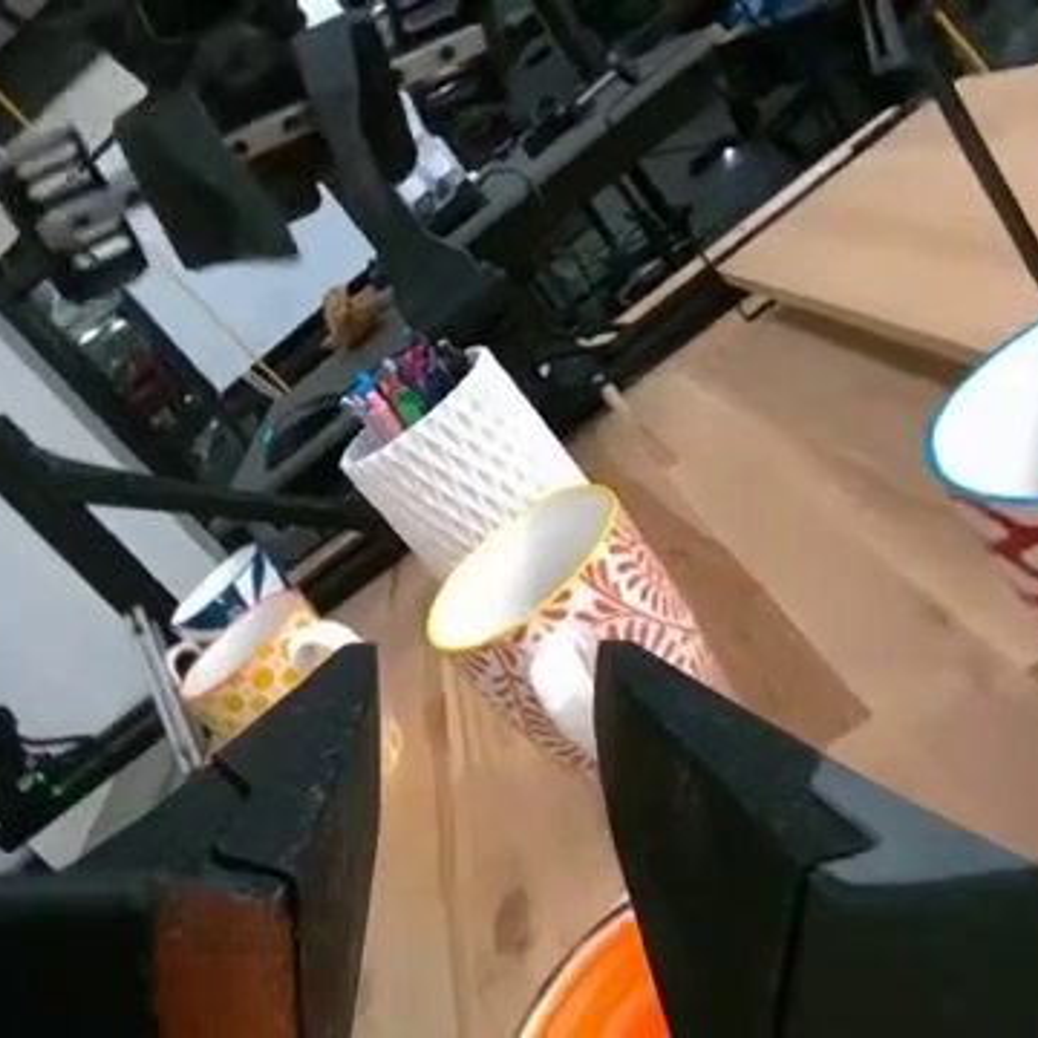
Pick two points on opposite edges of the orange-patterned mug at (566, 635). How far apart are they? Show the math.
Physical size ≈ 7.6 cm
Endpoints: (483, 693), (664, 569)
Size in the image = sqrt((664 - 483)^2 + (693 - 569)^2) = 219 px
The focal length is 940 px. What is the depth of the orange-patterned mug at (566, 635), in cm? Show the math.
Depth = focal length * physical size / size in the image = 940 * 7.6 / 219 = 32.6 cm
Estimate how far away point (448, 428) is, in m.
0.548
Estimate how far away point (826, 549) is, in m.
0.407
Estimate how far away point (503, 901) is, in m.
0.372
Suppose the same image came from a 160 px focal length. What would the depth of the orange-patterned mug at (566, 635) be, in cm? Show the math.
Depth = focal length * physical size / size in the image = 160 * 7.6 / 219 = 5.6 cm
